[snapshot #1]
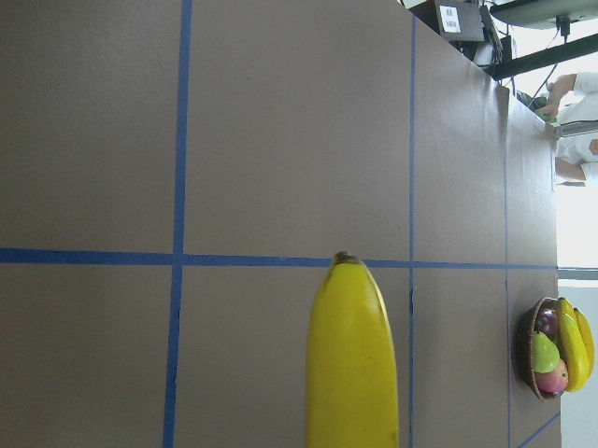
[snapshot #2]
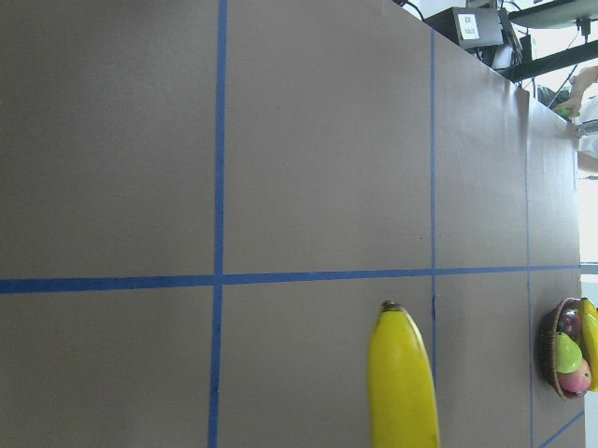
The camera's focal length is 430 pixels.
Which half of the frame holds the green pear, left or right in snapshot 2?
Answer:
right
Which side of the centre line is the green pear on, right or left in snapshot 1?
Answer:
right
